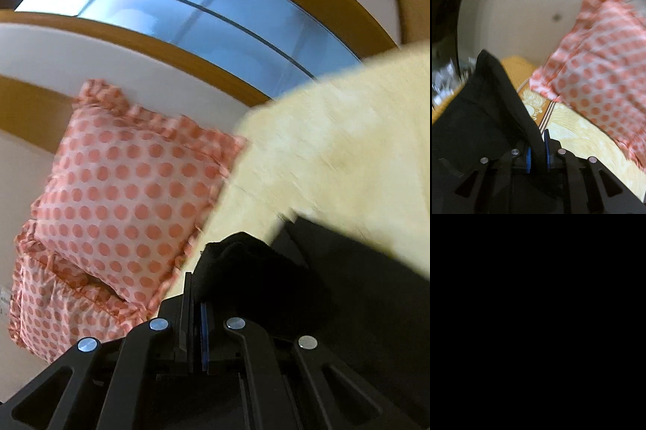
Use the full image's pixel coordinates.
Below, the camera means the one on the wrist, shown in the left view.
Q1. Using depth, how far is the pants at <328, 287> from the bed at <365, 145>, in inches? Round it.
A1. 4 in

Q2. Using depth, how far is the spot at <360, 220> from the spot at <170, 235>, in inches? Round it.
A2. 14 in

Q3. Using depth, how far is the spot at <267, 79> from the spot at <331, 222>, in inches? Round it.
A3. 42 in

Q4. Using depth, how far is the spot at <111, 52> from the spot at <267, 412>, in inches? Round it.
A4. 29 in

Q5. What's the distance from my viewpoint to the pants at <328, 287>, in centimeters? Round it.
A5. 12 cm

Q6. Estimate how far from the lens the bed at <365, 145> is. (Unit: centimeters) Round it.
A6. 14 cm

